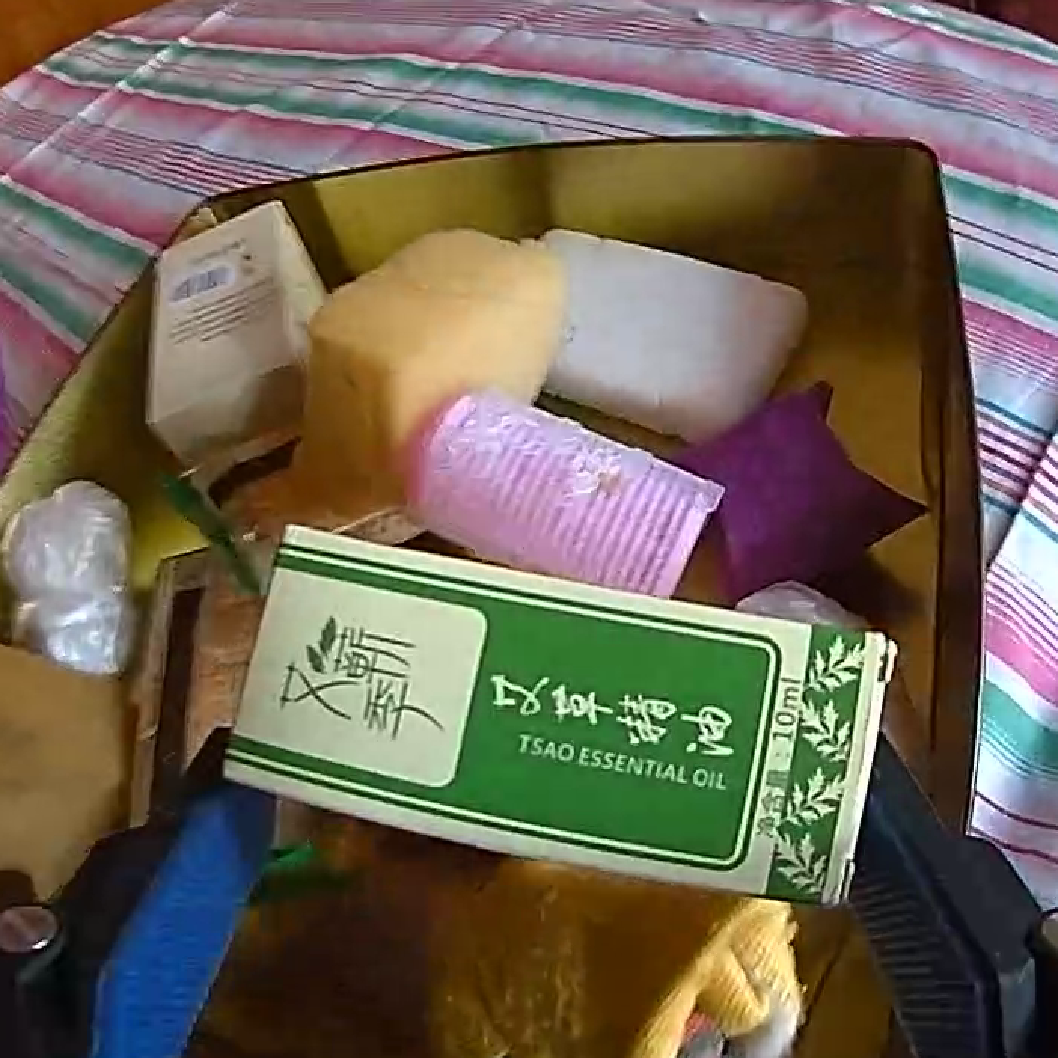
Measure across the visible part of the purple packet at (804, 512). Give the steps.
Real span ≈ 4.4 cm
Endpoints: (748, 416), (838, 570)
Span in the image = √((838 − 748)² + (570 − 416)²) = 178 px
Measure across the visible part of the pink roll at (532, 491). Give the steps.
Real span ≈ 6.6 cm
Endpoints: (411, 446), (693, 552)
Span in the image = √((693 − 411)² + (552 − 446)²) = 301 px
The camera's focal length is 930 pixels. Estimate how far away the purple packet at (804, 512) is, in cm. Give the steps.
Distance from the camera = focal length × real span / span in the image = 930 × 4.4 / 178 = 23.0 cm
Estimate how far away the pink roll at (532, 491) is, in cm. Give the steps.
Distance from the camera = focal length × real span / span in the image = 930 × 6.6 / 301 = 20.4 cm
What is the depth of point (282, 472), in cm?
25.1
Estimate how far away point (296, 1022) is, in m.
0.194
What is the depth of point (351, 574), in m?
0.100
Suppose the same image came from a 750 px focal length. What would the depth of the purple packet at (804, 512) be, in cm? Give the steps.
Distance from the camera = focal length × real span / span in the image = 750 × 4.4 / 178 = 18.5 cm
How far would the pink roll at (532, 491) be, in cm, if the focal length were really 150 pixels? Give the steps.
Distance from the camera = focal length × real span / span in the image = 150 × 6.6 / 301 = 3.3 cm
